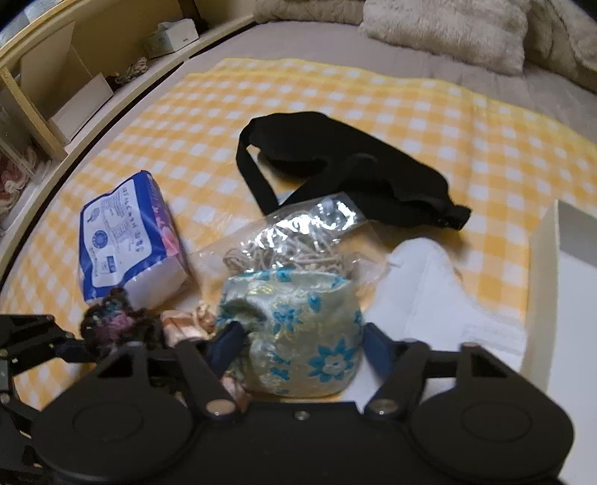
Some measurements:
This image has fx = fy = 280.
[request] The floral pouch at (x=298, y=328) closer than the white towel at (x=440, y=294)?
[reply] Yes
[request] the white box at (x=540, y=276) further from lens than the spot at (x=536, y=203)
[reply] No
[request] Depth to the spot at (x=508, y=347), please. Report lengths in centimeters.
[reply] The z-distance from the camera to the spot at (x=508, y=347) is 13 cm.
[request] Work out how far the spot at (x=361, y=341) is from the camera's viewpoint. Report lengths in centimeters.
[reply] From the viewpoint of this photo, the spot at (x=361, y=341) is 14 cm away.
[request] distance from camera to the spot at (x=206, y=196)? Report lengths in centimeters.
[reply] The range from the camera to the spot at (x=206, y=196) is 27 cm.
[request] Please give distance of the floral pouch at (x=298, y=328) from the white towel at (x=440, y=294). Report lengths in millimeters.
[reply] Between the floral pouch at (x=298, y=328) and the white towel at (x=440, y=294), the distance is 102 mm.
